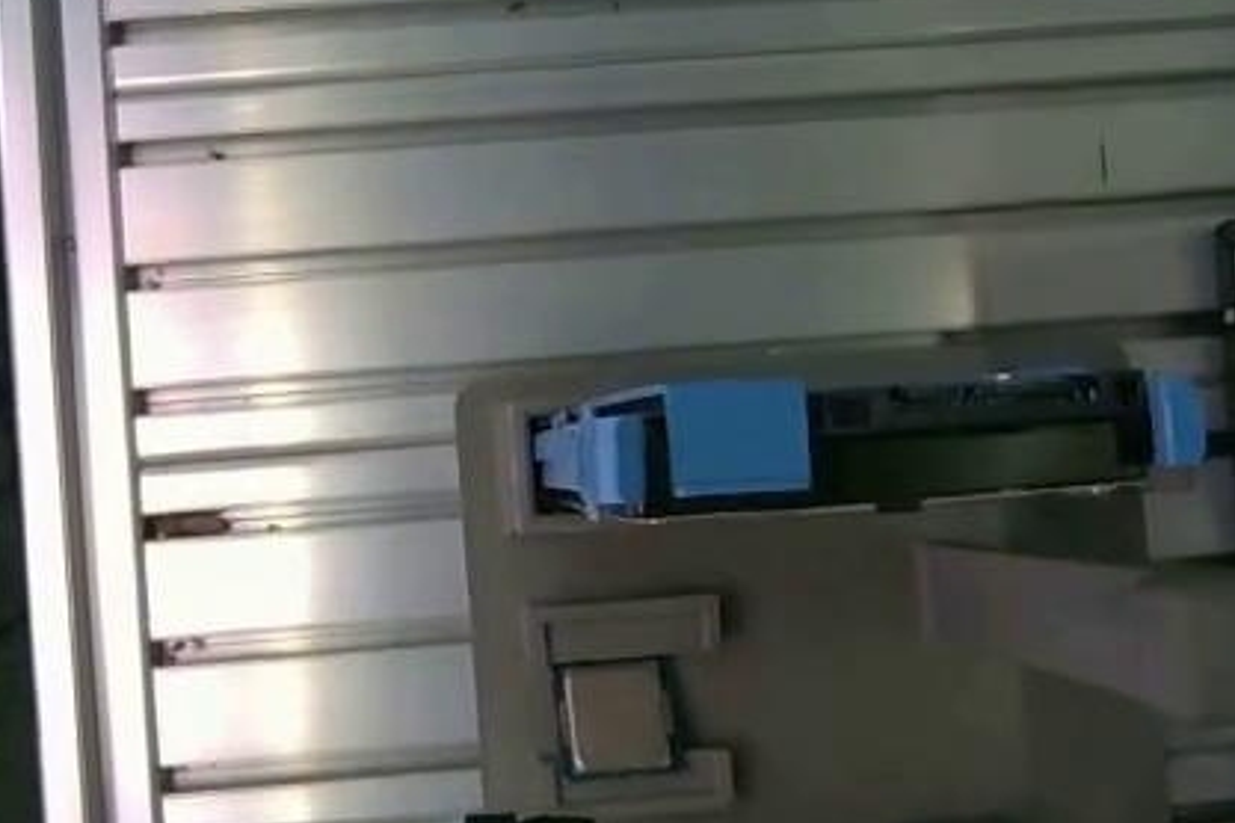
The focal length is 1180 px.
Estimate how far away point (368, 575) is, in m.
0.37
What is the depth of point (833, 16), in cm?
38.5
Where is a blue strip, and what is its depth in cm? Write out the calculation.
Location: (1180, 442)
Opposite edges: (1173, 374), (1182, 466)
Apparent size = √((1182 - 1173)² + (466 - 374)²) = 92 px
True size ≈ 1.7 cm
Distance = focal length · true size / apparent size = 1180 · 1.7 / 92 = 21.8 cm
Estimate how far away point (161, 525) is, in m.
0.38
